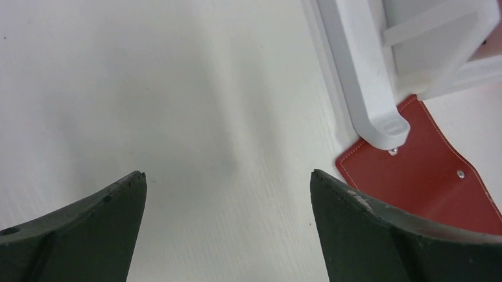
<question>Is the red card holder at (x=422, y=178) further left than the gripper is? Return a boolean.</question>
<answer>false</answer>
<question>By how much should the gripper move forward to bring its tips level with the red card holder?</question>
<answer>4.6cm</answer>
